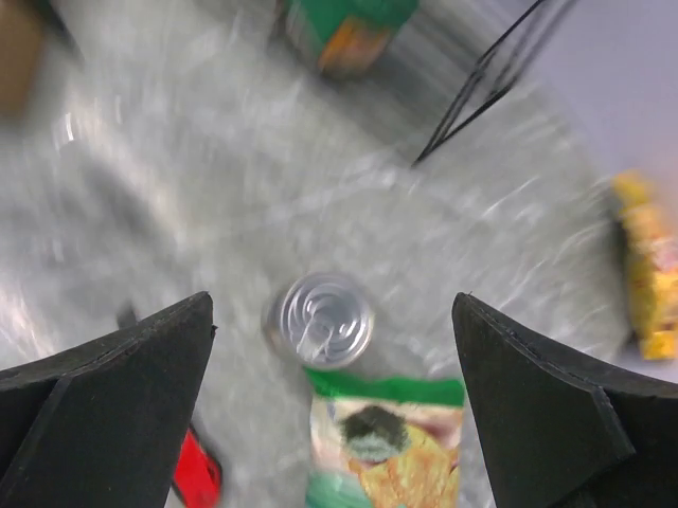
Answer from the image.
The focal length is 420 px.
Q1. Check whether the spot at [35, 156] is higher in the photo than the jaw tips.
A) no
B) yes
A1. B

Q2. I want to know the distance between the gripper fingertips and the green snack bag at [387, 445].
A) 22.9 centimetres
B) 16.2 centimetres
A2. A

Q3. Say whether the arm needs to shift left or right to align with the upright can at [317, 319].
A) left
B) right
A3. A

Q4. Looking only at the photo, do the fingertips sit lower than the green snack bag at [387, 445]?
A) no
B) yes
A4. A

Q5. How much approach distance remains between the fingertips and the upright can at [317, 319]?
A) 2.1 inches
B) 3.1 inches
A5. B

